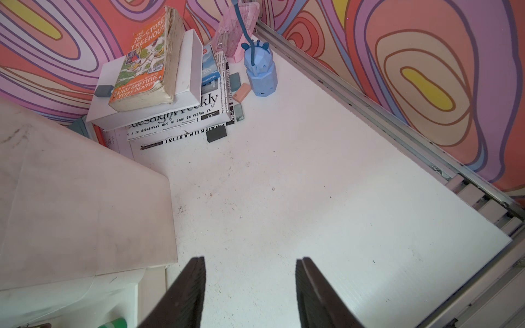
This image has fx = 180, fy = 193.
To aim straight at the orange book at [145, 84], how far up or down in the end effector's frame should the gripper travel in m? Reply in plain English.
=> 0.058 m up in the wrist view.
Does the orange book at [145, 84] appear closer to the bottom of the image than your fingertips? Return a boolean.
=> False.
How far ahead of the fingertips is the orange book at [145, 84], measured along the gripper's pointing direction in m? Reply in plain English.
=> Approx. 0.297 m.
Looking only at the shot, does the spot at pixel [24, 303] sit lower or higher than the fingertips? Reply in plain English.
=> In the shot, the spot at pixel [24, 303] appears lower than the fingertips.
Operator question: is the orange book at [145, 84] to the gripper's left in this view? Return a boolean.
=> true
